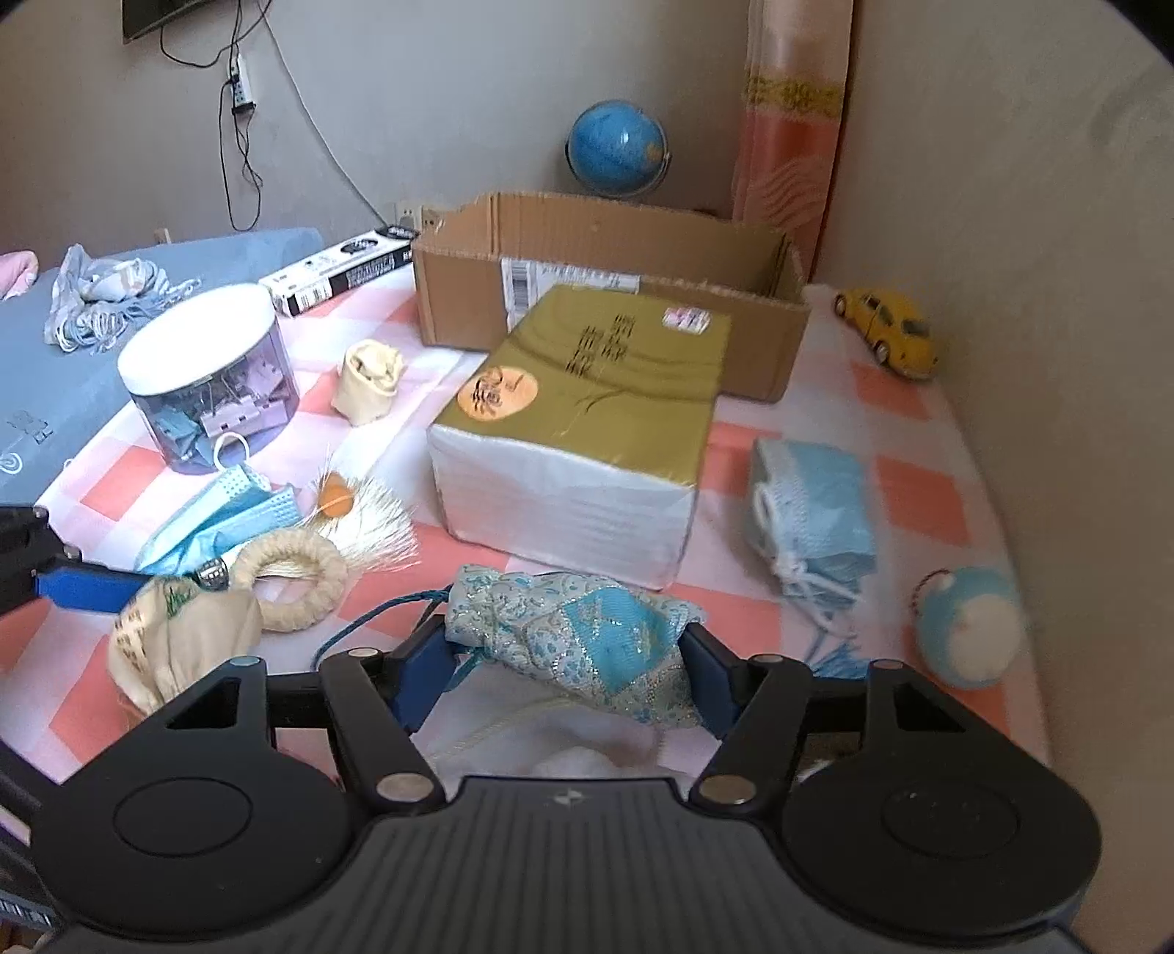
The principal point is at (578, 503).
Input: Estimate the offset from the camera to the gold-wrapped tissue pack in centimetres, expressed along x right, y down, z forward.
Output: 0.4, -2.0, 18.0
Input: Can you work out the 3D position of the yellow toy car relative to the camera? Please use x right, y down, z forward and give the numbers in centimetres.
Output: 23.5, -12.7, 34.0
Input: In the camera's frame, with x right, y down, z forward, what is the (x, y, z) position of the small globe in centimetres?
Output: 9.7, -68.1, 89.4
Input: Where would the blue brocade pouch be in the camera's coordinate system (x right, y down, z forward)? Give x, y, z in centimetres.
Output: 0.4, 3.1, 13.1
